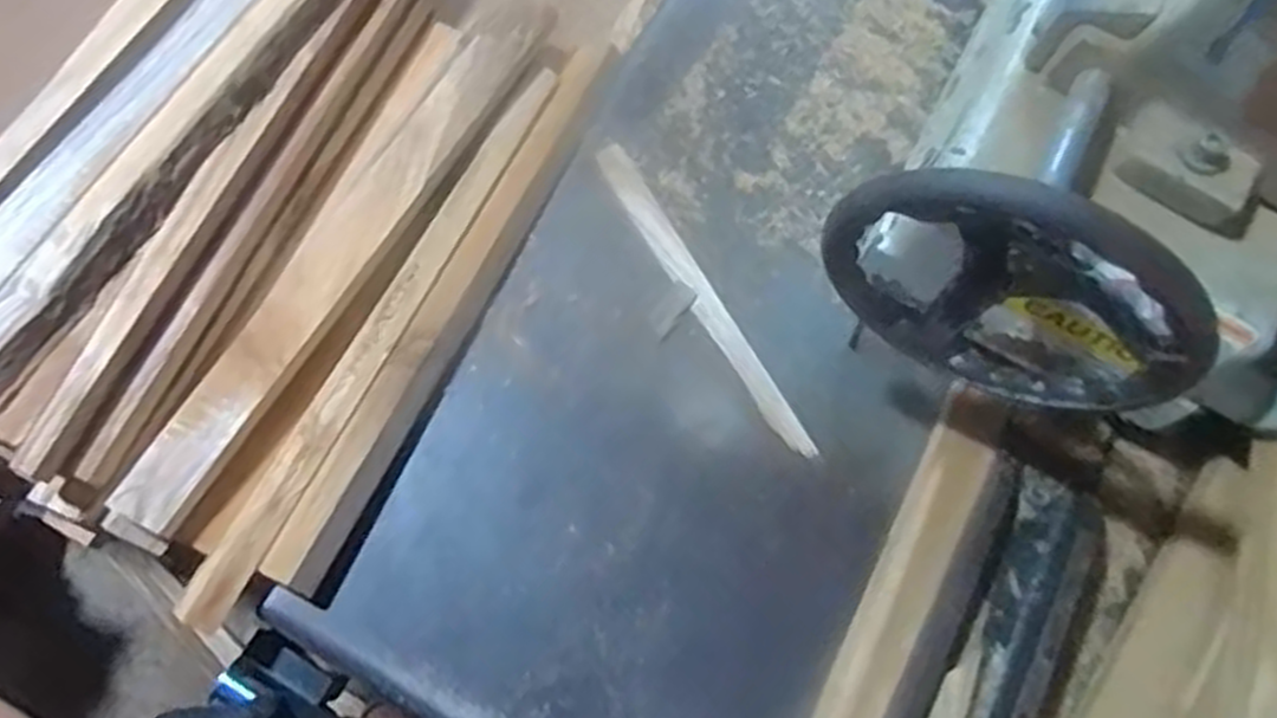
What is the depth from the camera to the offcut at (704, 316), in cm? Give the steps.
Opposite edges: (602, 147), (805, 461)
Real size parallel to the image plane ≈ 28.3 cm
Size in the image = sqrt((805 - 602)^2 + (461 - 147)^2) = 374 px
Focal length ≈ 940 px
Distance = focal length * real size / size in the image = 940 * 28.3 / 374 = 71.1 cm
